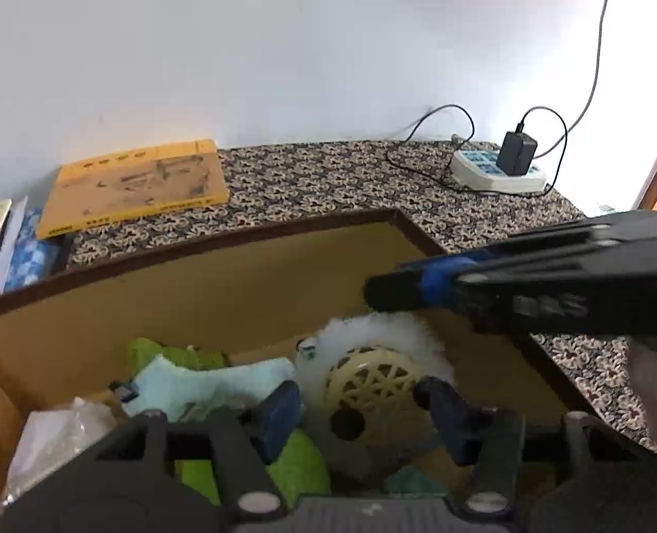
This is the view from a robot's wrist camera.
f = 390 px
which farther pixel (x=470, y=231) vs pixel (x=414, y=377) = pixel (x=470, y=231)
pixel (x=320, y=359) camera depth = 0.22 meters
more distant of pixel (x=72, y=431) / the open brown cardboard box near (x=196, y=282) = the open brown cardboard box near (x=196, y=282)
